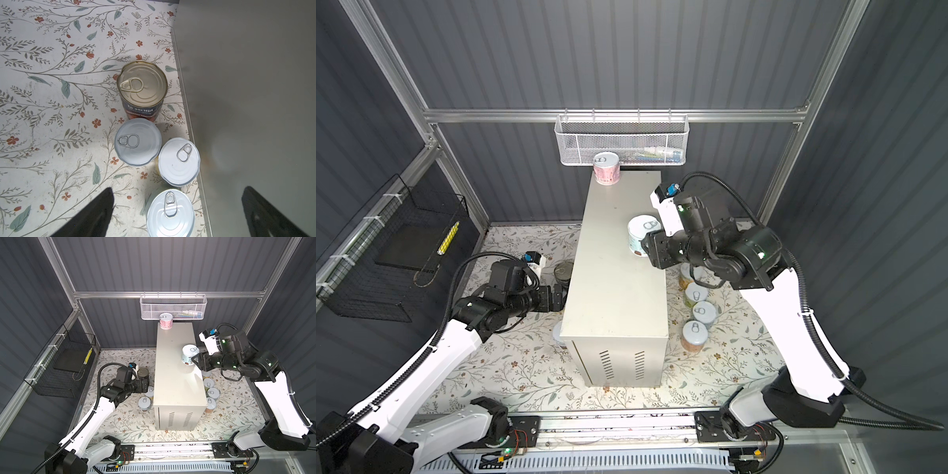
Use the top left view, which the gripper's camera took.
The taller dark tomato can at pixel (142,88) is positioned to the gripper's left.
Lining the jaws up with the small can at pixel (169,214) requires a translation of 1 centimetre left and 13 centimetres down.
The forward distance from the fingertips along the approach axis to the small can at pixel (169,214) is 6 centimetres.
